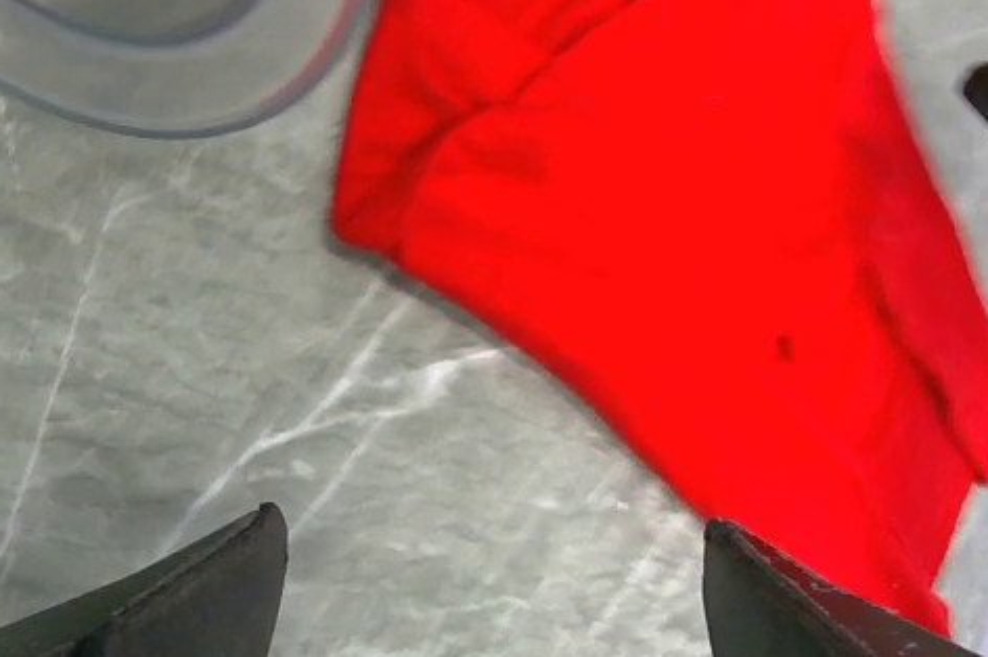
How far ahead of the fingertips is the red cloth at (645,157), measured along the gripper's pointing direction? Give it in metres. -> Approx. 0.201 m.
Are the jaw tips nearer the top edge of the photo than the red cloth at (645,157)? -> No.
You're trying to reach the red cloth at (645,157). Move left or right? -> Right, no doubt.
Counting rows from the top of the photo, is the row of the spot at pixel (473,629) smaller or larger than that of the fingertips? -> The row number is larger for the spot at pixel (473,629).
